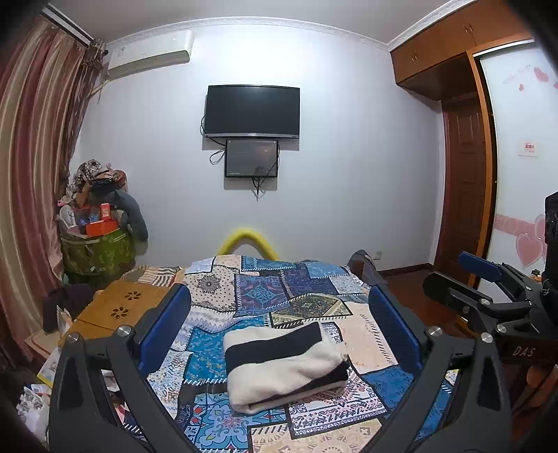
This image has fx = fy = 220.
What's the camera depth reading for the folded cream-and-black garment at (285, 366)?
[A] 0.30 m
[B] 0.05 m
[C] 0.09 m
[D] 0.16 m
Answer:
[A]
What's the camera depth reading for the yellow foam tube at (246, 239)?
[A] 5.36 m
[B] 1.71 m
[C] 9.47 m
[D] 3.03 m
Answer:
[B]
What's the camera depth reading for pixel (405, 173)?
[A] 1.87 m
[B] 0.63 m
[C] 1.09 m
Answer:
[A]
What's the camera depth reading for pixel (228, 273)?
[A] 0.45 m
[B] 0.88 m
Answer:
[B]
What's the camera depth reading for pixel (349, 198)?
[A] 0.84 m
[B] 0.39 m
[C] 1.82 m
Answer:
[C]
